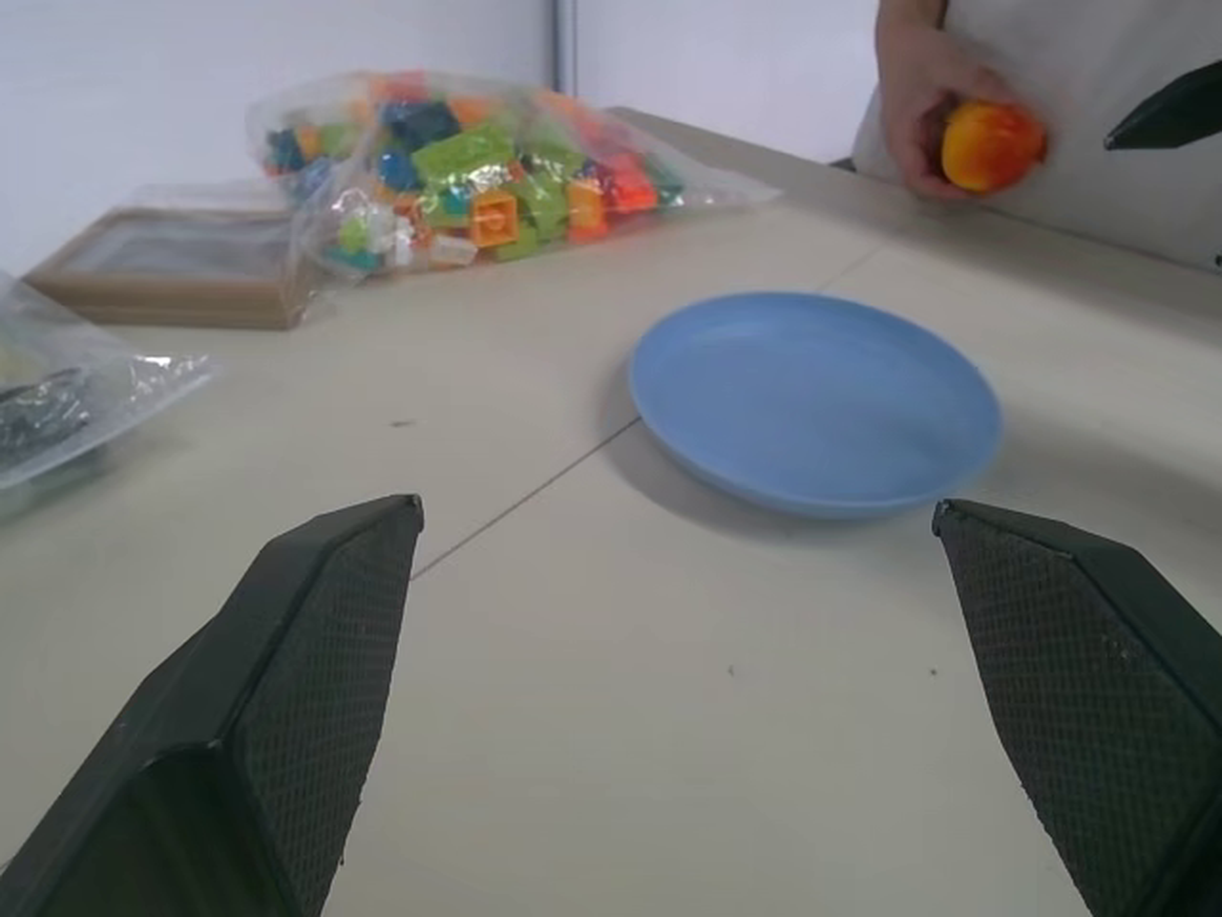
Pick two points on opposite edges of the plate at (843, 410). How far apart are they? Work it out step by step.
Actual size: about 18.9 cm
Edge pixels: (630, 375), (999, 436)
Size in pixels = sqrt((999 - 630)^2 + (436 - 375)^2) = 374 px
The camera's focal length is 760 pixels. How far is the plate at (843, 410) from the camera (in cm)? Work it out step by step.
Depth = focal length * actual size / size in pixels = 760 * 18.9 / 374 = 38.4 cm
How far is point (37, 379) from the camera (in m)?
0.374
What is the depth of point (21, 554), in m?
0.339
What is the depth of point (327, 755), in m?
0.071
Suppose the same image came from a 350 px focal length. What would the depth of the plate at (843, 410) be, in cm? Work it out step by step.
Depth = focal length * actual size / size in pixels = 350 * 18.9 / 374 = 17.7 cm
